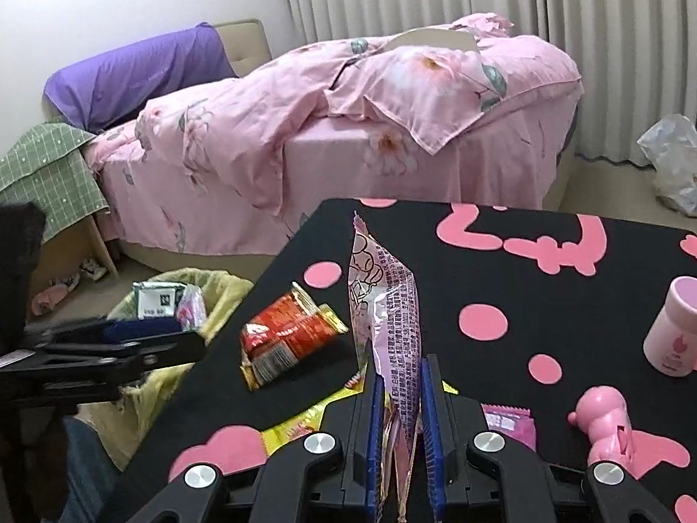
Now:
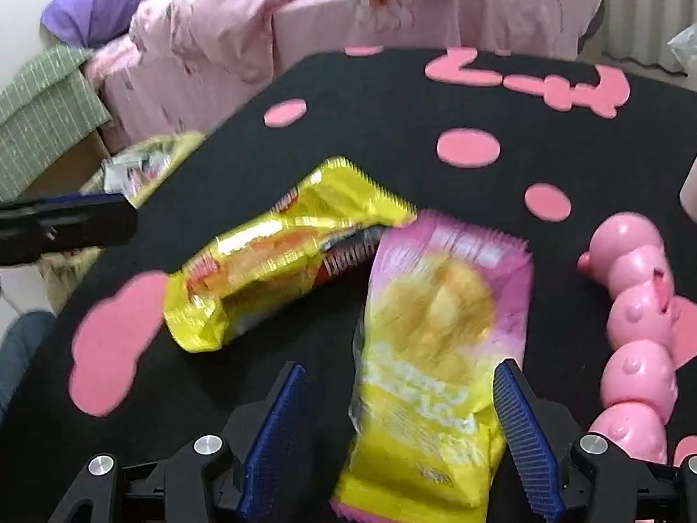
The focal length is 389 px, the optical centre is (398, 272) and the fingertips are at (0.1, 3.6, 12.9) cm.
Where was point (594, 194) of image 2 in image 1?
[578, 354]
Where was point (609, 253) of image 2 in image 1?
[589, 415]
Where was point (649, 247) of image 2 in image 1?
[616, 409]
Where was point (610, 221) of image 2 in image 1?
[590, 392]
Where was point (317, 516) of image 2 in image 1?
out of view
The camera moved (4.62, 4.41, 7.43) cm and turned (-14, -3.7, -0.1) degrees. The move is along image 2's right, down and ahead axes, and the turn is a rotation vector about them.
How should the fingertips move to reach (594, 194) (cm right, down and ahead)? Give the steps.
Match in image 1: (578, 354)
Lens distortion: too large to triangulate
Depth by eye ~ 20.3 cm
Right of the camera ~ 11.4 cm
Down from the camera ~ -4.6 cm
From the fingertips = (right, down, depth) - fingertips = (11.4, -4.6, 20.3) - (0.1, 3.6, 12.9) = (11.3, -8.2, 7.4) cm
Between the fingers? no
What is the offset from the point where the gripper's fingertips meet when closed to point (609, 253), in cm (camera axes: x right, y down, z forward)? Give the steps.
Match in image 1: (589, 415)
Lens distortion: too large to triangulate
Depth by eye ~ 14.1 cm
Right of the camera ~ 8.6 cm
Down from the camera ~ -0.8 cm
From the fingertips = (right, down, depth) - fingertips = (8.6, -0.8, 14.1) - (0.1, 3.6, 12.9) = (8.5, -4.4, 1.2) cm
Between the fingers? no
